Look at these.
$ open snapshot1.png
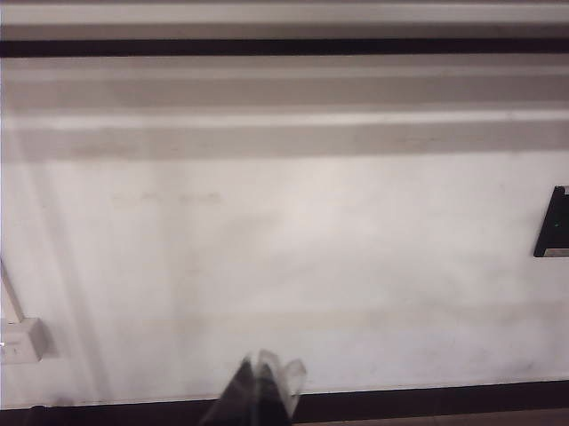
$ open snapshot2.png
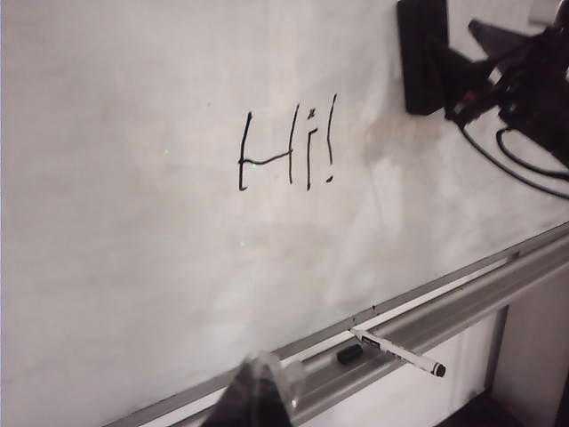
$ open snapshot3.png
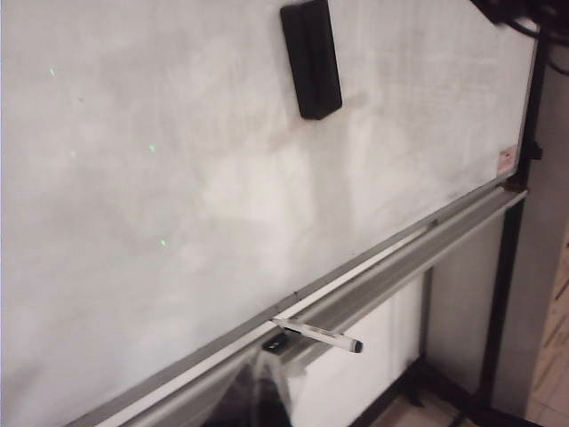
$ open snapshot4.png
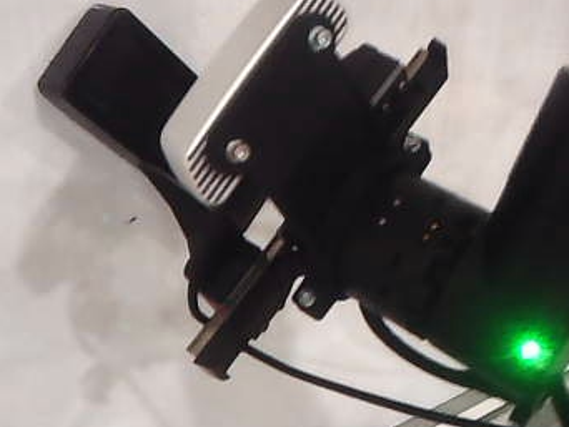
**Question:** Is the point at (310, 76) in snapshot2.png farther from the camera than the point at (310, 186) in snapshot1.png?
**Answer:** No

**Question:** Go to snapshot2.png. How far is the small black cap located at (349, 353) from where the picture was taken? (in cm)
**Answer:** 52cm

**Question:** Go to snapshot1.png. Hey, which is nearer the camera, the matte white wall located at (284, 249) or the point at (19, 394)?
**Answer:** The matte white wall located at (284, 249)

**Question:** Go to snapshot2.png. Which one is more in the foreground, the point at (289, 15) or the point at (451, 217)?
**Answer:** The point at (289, 15)

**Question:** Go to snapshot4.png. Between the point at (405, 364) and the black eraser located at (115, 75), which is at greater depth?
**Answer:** The point at (405, 364)

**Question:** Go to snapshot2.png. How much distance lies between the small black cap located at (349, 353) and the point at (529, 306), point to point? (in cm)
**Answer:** 110cm

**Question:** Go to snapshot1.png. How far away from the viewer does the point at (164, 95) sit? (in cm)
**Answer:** 42cm

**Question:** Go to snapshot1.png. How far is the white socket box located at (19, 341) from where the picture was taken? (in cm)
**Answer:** 54cm

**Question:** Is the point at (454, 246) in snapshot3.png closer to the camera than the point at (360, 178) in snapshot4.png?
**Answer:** No

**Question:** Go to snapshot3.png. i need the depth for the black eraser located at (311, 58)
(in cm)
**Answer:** 45cm

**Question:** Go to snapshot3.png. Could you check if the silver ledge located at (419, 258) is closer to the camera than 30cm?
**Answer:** No

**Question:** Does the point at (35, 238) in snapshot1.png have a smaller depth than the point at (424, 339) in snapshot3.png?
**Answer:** Yes

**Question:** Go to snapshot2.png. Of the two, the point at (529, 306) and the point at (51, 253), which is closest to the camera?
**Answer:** The point at (51, 253)

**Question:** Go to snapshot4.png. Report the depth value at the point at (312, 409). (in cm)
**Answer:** 51cm

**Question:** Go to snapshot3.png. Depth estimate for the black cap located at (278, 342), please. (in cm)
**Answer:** 53cm

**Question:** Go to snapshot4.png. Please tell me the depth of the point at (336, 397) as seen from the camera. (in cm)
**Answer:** 52cm

